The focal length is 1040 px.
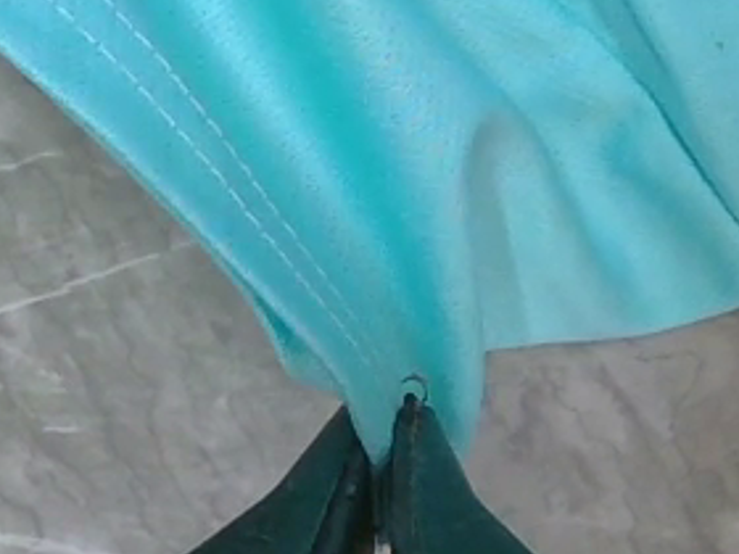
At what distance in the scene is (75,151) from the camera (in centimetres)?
17.6

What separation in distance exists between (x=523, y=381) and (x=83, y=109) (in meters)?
0.09

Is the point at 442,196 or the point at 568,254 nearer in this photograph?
the point at 442,196

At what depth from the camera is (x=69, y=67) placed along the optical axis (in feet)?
0.49

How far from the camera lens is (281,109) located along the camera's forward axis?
0.15m

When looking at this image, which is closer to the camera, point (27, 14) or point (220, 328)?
point (27, 14)

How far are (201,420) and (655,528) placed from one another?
3.73 inches

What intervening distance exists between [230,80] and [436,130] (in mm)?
32

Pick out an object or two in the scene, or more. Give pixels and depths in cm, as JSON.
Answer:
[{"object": "cloth", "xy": [428, 69], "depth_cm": 15.9}]

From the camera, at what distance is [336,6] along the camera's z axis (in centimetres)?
15.3

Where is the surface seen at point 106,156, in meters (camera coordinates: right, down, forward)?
(-0.044, -0.020, 0.177)

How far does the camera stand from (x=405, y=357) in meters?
0.16

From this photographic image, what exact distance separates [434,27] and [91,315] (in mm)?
79

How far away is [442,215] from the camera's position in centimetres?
16.1

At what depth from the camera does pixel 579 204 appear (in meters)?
0.18

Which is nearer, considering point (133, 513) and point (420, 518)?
point (420, 518)

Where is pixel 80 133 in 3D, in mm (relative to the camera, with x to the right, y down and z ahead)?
(-48, -24, 175)

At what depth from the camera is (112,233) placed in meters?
0.18
